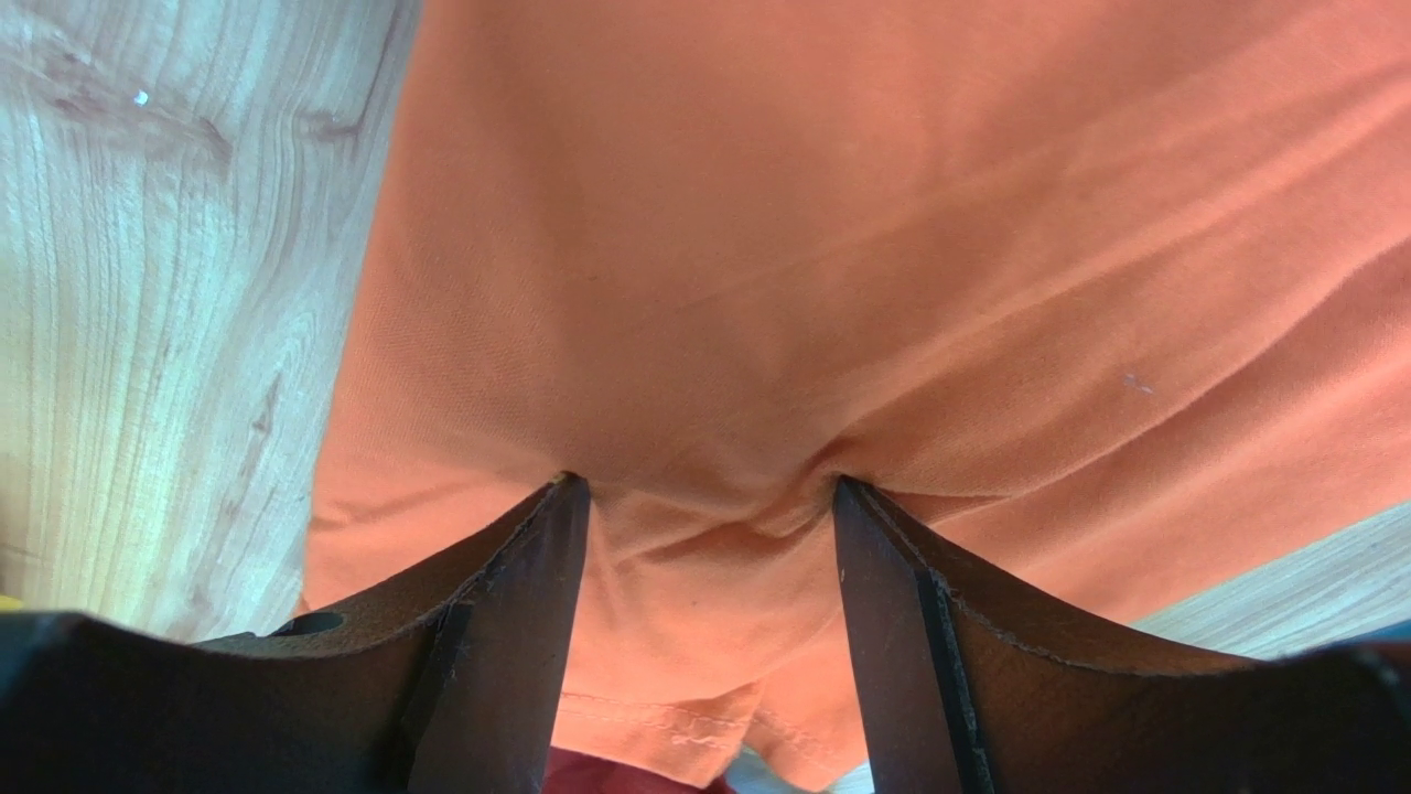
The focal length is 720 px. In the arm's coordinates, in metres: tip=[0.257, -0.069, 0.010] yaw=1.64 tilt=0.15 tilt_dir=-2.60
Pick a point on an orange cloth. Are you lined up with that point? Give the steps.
Orange cloth: at (962, 249)
Spot straight below the gripper: (711, 495)
Gap right in the image ≈ 0.039 m
Gap up in the image ≈ 0.057 m
Image right, in the arm's axes = (cos(yaw), sin(yaw)) = (cos(1.64), sin(1.64)) = (-0.069, 0.998)
Image up, in the arm's axes = (-sin(yaw), cos(yaw)) = (-0.998, -0.069)
Move = gap right × image right + gap up × image up = 0.039 × (-0.069, 0.998) + 0.057 × (-0.998, -0.069) = (-0.060, 0.035) m
Goal = tip + move = (0.257, -0.069) + (-0.060, 0.035) = (0.197, -0.034) m
Distance to move = √((-0.060)² + 0.035²) = 0.069 m
Lined up (within 0.02 m)? 0.069 ≥ 0.02, so no
